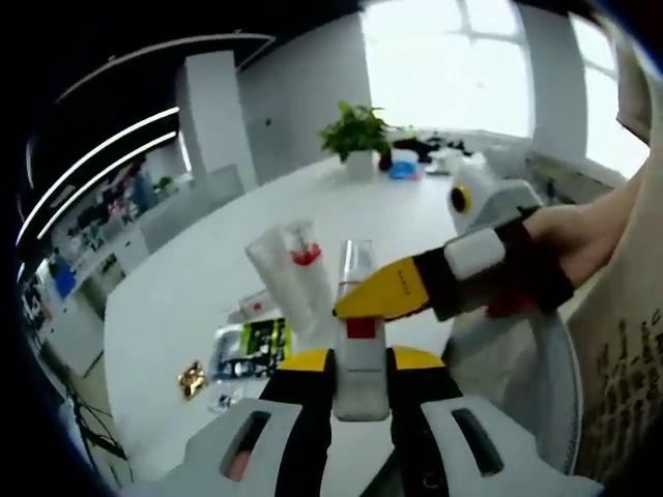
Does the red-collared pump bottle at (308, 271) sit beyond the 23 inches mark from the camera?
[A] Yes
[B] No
B
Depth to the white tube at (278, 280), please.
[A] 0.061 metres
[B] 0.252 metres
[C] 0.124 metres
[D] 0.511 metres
B
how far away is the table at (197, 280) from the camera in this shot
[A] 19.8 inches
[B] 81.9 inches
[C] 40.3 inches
A
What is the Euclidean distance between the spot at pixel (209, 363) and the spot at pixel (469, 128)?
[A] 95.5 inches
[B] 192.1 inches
A
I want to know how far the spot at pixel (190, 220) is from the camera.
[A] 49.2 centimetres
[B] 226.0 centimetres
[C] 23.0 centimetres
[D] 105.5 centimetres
D
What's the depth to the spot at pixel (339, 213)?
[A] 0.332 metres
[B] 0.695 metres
B
